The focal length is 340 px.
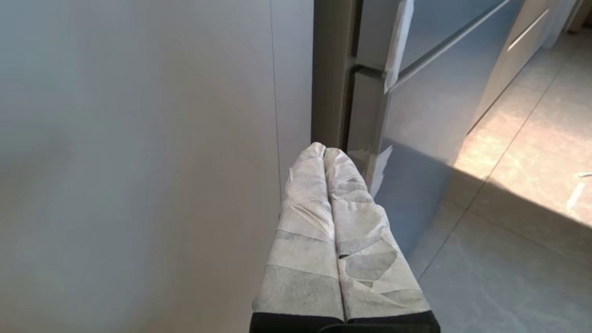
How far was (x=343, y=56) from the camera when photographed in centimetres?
40.8

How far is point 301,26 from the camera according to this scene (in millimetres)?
353

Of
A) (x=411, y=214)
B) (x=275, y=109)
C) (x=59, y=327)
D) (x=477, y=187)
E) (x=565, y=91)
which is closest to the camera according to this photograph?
(x=59, y=327)

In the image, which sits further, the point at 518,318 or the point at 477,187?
the point at 477,187

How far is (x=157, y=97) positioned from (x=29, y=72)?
0.264ft

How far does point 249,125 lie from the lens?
1.166 ft

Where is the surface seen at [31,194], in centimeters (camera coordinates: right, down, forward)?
(-16.4, 1.7, 21.1)

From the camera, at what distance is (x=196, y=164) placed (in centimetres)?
31.6

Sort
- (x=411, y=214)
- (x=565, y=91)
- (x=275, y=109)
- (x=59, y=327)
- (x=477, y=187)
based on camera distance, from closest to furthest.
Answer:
(x=59, y=327) < (x=275, y=109) < (x=411, y=214) < (x=477, y=187) < (x=565, y=91)

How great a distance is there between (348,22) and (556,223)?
1.227 m

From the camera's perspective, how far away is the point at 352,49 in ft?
1.333

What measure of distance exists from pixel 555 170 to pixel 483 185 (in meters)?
0.331

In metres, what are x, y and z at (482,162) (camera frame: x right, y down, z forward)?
(0.766, -0.019, 1.435)

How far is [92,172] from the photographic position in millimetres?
238

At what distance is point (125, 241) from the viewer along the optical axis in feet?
0.939

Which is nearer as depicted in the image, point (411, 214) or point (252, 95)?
point (252, 95)

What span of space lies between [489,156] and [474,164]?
0.093 metres

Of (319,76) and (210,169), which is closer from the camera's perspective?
(210,169)

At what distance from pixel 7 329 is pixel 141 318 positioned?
124 millimetres

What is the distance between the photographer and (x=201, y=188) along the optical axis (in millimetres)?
336

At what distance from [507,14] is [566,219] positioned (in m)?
0.893

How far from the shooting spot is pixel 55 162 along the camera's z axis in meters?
0.214

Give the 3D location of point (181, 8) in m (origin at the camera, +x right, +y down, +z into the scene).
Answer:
(-0.079, -0.109, 0.240)
